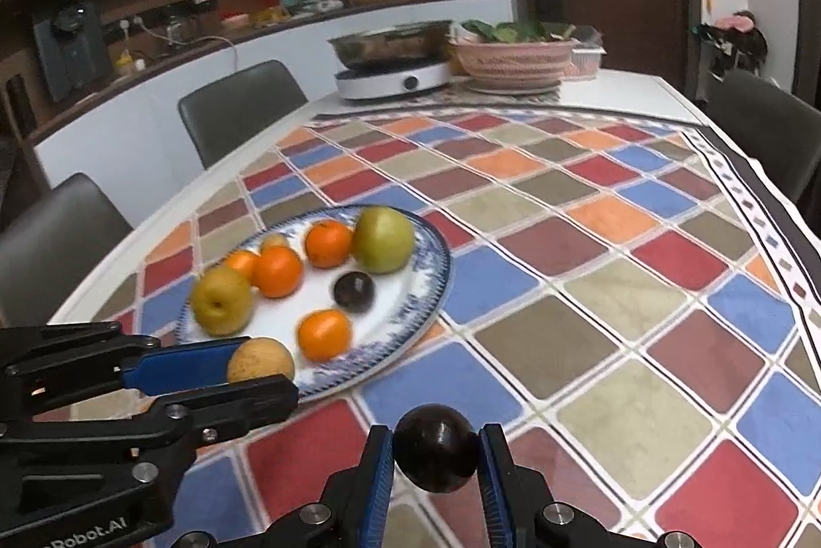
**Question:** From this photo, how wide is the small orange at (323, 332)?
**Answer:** Looks like 3.3 cm.

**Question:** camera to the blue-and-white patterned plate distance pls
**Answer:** About 26.8 cm.

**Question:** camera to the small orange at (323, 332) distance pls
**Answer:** I'd estimate 23.3 cm.

